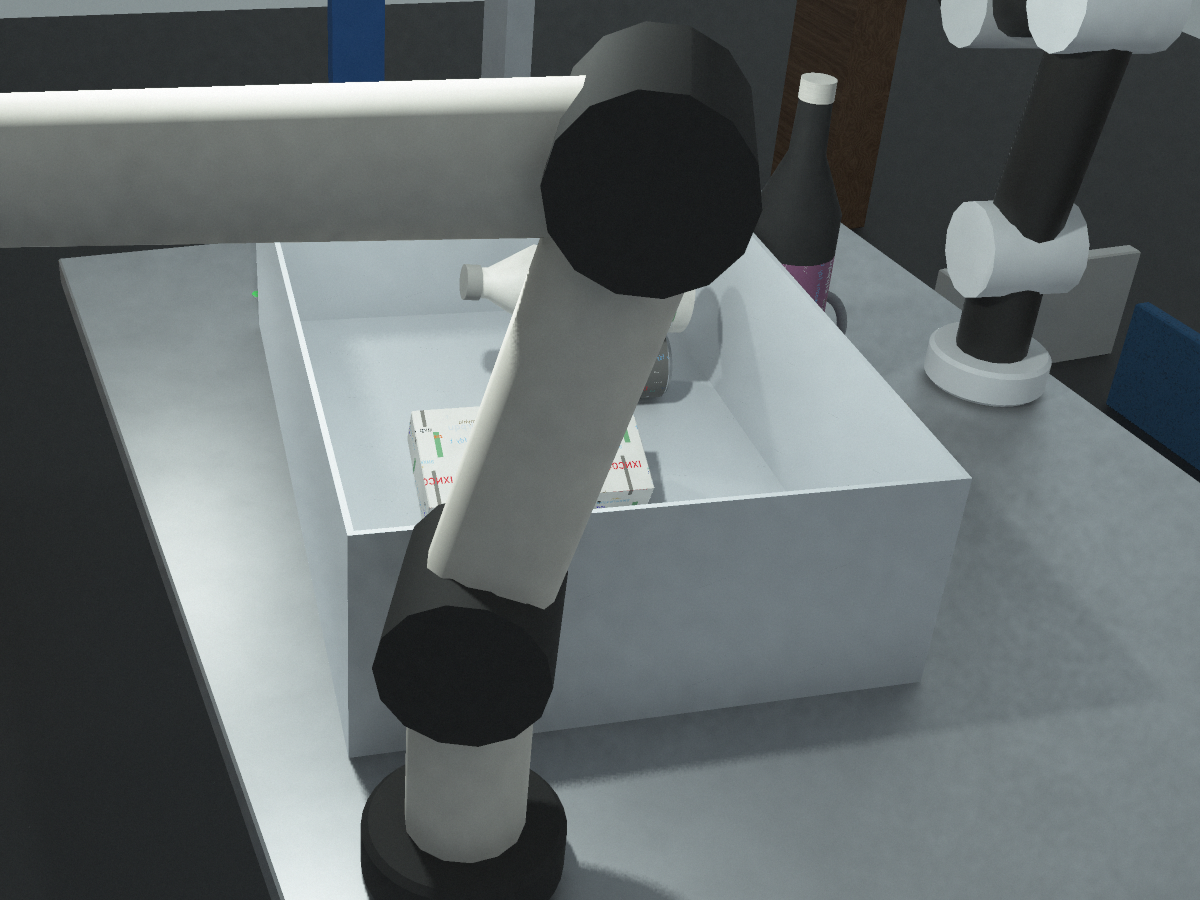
Relative to the camera, the spot at <567, 51> sits at a depth of 538 centimeters.
As the crow flies, the spot at <769, 414> to the spot at <567, 51> is 436 centimeters.
The actual distance between the spot at <394, 17> and the spot at <535, 883> is close to 514 centimeters.
From the viewpoint of this photo, the spot at <535, 883> is 83 centimeters away.
Between the spot at <769, 414> and the spot at <394, 17>, the one more in the foreground is the spot at <769, 414>.
From where the picture was taken, the spot at <741, 392> is about 132 centimeters away.
